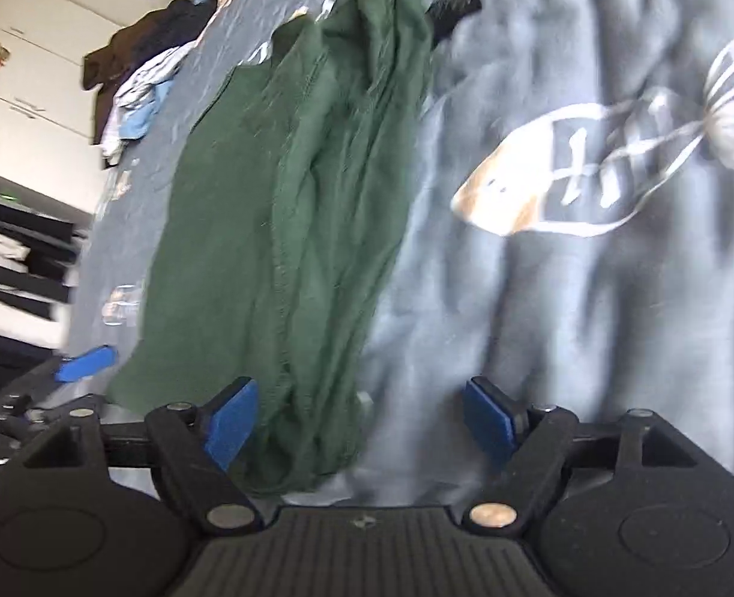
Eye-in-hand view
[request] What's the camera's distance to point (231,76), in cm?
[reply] 35.1
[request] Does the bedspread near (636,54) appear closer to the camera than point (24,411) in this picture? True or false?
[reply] true
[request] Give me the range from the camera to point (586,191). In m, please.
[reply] 0.140
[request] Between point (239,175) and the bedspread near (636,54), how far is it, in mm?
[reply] 230
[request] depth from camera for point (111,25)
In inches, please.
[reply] 76.8
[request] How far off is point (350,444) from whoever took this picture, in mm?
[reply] 182
